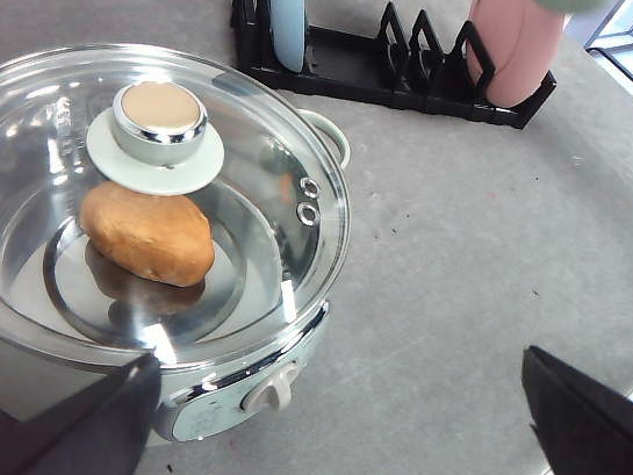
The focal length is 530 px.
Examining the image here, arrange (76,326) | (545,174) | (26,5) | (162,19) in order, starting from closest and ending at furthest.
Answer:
1. (76,326)
2. (26,5)
3. (162,19)
4. (545,174)

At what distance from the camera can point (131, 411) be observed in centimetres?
10.9

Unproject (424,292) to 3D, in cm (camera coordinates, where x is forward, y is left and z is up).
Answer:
(51.2, -10.6, -5.4)

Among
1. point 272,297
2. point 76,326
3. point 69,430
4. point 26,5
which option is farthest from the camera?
point 26,5

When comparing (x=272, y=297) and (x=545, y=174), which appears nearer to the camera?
(x=272, y=297)

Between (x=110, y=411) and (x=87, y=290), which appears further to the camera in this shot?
(x=87, y=290)

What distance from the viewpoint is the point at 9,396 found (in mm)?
302

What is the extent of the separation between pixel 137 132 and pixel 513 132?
0.592 m

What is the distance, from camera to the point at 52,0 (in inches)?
24.05

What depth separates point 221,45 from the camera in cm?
65.1

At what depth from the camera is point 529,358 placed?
118mm

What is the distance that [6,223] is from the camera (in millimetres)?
361

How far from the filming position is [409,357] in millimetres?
463

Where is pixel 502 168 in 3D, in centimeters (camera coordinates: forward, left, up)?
(66.9, -24.0, 8.9)

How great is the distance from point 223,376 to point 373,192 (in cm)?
33.8

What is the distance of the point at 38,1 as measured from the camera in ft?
1.980

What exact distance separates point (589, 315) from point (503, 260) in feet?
0.355

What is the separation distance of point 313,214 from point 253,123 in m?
0.101

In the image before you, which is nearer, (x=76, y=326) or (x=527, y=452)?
(x=76, y=326)

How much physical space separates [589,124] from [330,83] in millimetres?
440

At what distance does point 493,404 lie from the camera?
1.505ft

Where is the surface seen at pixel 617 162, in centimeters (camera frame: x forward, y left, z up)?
(76.0, -44.6, 11.2)

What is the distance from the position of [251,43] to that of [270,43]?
0.068 ft
